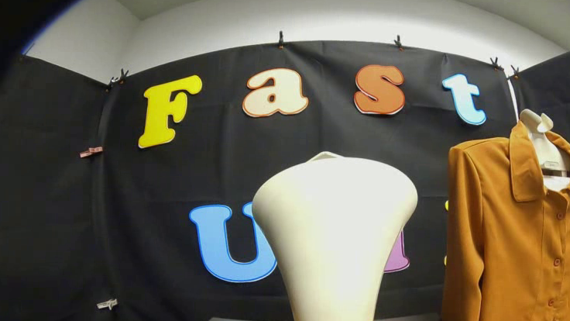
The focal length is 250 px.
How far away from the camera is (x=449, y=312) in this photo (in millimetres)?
298

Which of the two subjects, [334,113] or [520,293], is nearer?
[520,293]

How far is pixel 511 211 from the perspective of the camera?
0.912ft

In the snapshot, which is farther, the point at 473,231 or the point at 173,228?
the point at 173,228

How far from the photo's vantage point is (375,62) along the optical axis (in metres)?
0.986

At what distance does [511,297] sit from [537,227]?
5.92 inches

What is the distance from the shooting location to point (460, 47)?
1.023 metres

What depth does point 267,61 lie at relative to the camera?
100.3 centimetres

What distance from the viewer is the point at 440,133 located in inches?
35.62

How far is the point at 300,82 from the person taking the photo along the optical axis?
97.3cm

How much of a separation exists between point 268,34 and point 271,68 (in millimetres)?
259

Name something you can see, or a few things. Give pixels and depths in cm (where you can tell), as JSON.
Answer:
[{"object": "pale hanger", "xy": [542, 146]}, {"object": "rust-brown shirt", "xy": [525, 253], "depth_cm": 24.9}, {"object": "white wall", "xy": [331, 13]}, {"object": "steamer", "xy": [335, 253]}]

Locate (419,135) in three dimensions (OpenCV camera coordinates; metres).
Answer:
(0.518, -0.139, 0.907)

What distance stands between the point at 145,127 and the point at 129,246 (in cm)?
56.1

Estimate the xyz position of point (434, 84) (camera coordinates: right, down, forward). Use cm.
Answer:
(62.5, -43.6, 95.7)

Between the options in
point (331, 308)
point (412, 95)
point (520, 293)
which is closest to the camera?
point (331, 308)

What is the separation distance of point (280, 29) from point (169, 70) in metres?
0.537

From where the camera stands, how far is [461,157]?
33.9cm
